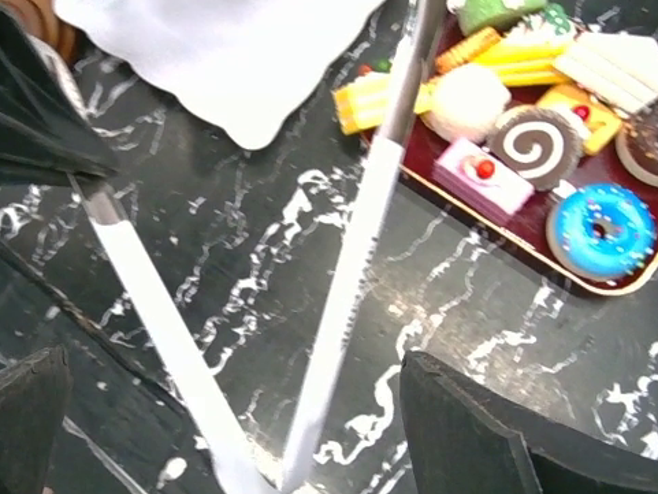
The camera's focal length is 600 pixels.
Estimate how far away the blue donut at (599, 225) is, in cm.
40.0
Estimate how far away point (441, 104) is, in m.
0.440
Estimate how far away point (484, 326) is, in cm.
44.3
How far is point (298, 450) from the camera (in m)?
0.212
